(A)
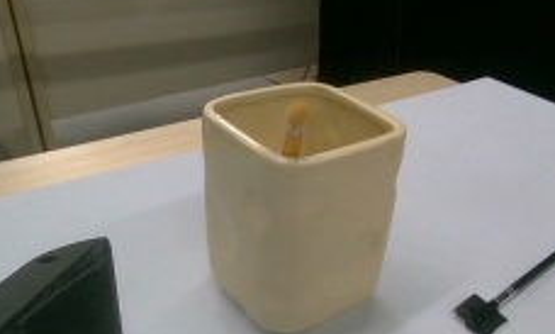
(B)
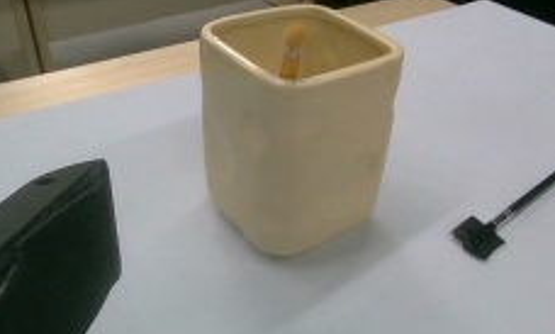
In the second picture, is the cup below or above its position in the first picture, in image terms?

Above

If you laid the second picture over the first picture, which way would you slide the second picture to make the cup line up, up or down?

Down

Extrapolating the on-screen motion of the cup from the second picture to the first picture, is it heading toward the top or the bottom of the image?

The bottom

